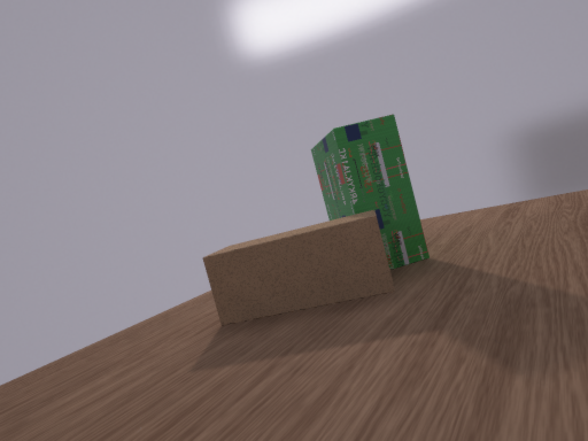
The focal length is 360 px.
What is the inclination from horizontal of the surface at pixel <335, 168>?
roughly 90 degrees
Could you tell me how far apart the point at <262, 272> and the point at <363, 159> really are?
roughly 18.1 cm
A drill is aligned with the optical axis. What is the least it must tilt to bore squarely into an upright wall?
roughly 3 degrees
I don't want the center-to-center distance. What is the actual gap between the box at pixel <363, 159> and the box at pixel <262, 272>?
roughly 0.5 cm
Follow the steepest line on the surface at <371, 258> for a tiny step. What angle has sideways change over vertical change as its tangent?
roughly 0 degrees
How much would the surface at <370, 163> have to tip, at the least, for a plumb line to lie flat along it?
roughly 0 degrees
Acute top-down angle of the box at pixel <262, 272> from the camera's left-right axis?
roughly 12 degrees
